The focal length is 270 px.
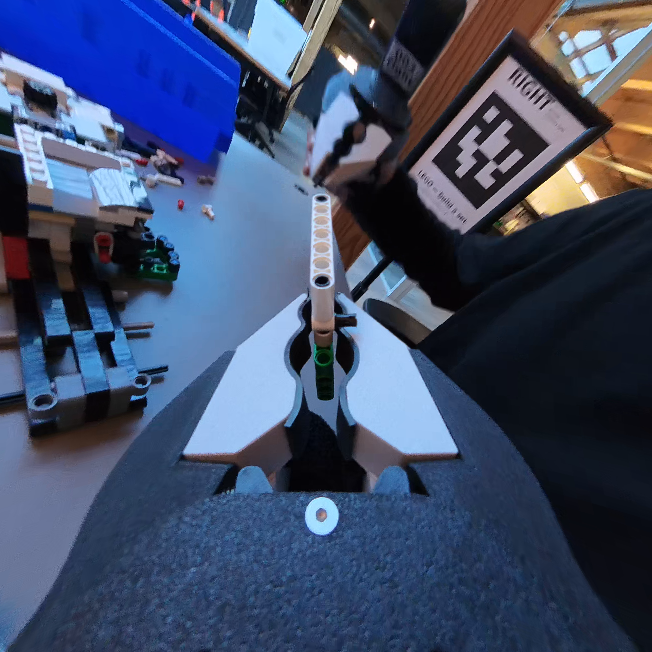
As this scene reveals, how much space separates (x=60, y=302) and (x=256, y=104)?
11.602 ft

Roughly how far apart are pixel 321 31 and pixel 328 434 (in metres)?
5.42

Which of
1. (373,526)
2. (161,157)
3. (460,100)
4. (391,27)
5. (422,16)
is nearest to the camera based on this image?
(373,526)

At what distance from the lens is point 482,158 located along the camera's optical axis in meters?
0.56

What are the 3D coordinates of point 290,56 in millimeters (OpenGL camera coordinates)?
(-388, 2975, -3021)

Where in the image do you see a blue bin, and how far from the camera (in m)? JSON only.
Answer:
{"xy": [141, 70], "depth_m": 0.299}

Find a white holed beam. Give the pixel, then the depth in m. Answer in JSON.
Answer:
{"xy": [321, 240], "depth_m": 0.097}

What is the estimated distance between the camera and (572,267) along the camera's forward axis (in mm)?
299

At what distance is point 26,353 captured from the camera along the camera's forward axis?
123 mm

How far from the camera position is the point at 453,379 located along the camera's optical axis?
0.32 meters

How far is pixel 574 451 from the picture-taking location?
21.1cm

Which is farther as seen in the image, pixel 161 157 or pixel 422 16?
pixel 161 157

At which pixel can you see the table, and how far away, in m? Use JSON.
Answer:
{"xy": [229, 282], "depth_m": 0.249}

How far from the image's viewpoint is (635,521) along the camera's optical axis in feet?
0.56

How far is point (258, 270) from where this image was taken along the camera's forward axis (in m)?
0.29

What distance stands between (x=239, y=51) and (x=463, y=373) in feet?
9.97

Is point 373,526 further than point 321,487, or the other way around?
point 321,487

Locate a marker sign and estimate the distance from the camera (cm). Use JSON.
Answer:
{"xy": [494, 141], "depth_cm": 54.7}

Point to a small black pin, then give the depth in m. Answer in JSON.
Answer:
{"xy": [347, 319], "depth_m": 0.108}

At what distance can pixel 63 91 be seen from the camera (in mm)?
159

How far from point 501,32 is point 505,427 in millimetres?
835

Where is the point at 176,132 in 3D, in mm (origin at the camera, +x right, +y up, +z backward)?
(-190, 245, -347)
